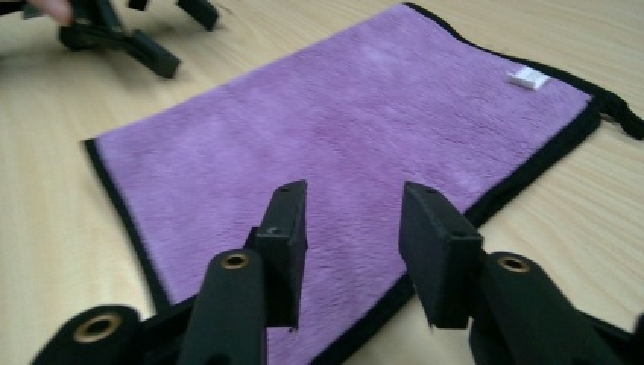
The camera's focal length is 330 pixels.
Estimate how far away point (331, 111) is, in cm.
23.2
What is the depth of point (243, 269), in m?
0.067
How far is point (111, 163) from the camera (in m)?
0.222
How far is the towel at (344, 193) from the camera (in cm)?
21.1
